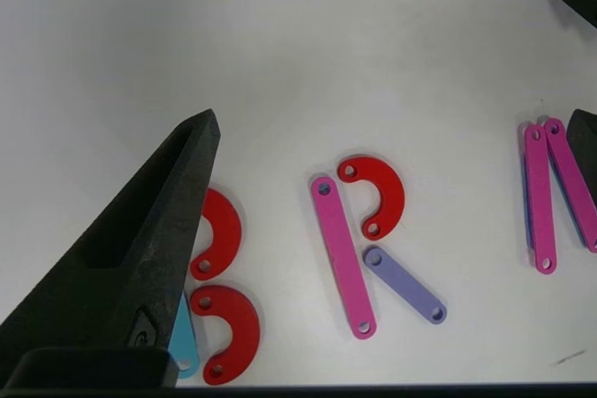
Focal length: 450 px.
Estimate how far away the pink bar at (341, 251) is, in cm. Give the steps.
Real size ≈ 13.1 cm
Edges: (320, 178), (367, 338)
Size in the image = sqrt((367 - 320)^2 + (338 - 178)^2) = 167 px
Depth = focal length * real size / size in the image = 450 * 13.1 / 167 = 35.3 cm
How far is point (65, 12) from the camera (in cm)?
32.5
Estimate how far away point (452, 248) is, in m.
0.383
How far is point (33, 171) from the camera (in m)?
0.314
